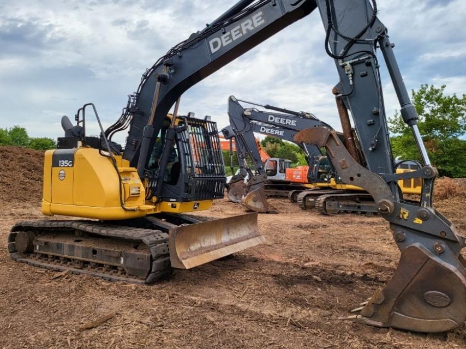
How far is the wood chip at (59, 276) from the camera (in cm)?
580.1
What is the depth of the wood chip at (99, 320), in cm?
408.6
